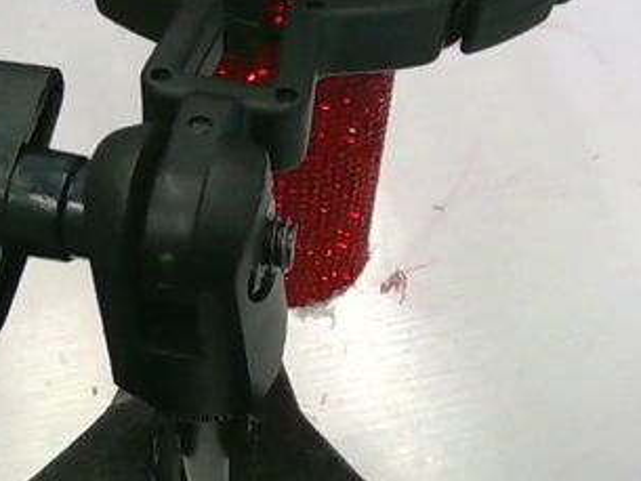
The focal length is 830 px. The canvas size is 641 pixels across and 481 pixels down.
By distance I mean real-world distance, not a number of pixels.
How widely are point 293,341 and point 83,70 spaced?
220 mm

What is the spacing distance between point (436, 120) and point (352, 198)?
0.958 feet

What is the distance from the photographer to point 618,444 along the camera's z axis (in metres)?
0.38

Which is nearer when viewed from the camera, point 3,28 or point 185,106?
point 185,106

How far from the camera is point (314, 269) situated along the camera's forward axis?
0.20 m

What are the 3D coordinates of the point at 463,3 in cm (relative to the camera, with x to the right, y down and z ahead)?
(2.2, -3.7, 13.1)

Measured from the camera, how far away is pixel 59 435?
386mm

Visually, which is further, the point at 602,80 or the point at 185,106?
the point at 602,80

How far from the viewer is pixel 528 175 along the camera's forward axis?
0.45m

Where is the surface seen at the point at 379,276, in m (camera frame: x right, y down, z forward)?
(0.029, 0.018, 0.422)

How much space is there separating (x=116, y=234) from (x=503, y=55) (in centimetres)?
43.1

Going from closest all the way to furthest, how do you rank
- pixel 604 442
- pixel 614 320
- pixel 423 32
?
pixel 423 32, pixel 604 442, pixel 614 320

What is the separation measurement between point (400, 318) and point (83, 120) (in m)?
0.22

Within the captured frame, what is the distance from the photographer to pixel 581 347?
15.80 inches

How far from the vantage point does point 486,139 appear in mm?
460

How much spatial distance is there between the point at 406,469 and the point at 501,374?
0.06 m

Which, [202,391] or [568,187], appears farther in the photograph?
[568,187]

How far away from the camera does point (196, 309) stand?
0.09 meters

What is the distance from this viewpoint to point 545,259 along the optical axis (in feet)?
1.39

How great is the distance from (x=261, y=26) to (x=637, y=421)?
1.012ft

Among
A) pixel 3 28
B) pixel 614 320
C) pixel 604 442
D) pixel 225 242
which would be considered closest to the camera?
pixel 225 242

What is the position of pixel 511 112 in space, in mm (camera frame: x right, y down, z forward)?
(105, -71, 467)

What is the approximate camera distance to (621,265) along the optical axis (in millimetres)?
421
